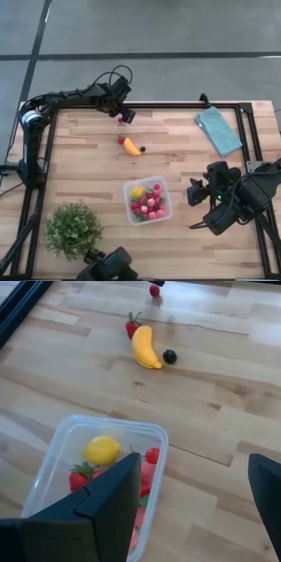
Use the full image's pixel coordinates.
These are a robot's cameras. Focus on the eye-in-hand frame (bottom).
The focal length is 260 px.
What's the distance to the lemon at pixel [101, 449] from the camera position?
0.365 metres.
side-to-side offset of the lemon at pixel [101, 449] from fingertips
Left by 0.120 metres.
